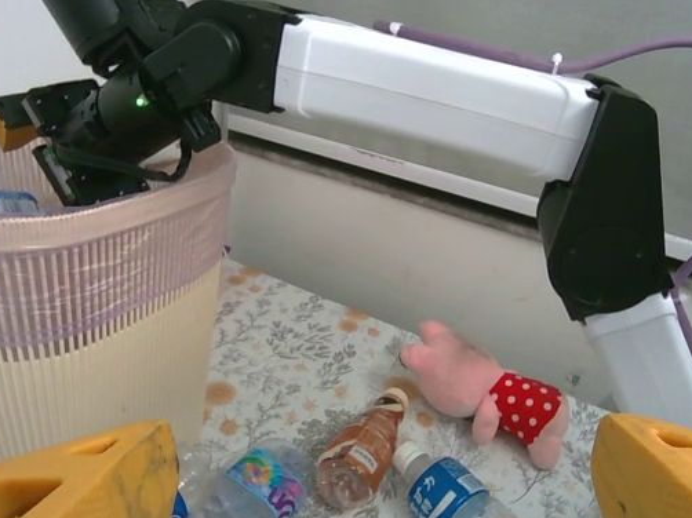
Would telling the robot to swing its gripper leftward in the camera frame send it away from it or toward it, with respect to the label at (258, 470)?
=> Toward it
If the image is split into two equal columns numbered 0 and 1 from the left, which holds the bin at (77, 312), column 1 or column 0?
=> Column 0
